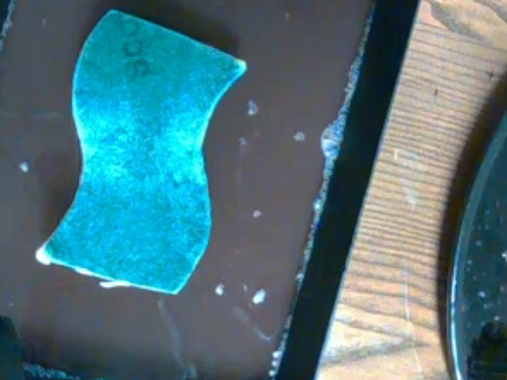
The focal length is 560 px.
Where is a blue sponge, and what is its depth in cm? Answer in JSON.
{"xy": [143, 152], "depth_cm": 25.4}
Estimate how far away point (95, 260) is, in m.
0.252
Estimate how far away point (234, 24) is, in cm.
28.2
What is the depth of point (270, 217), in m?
0.294
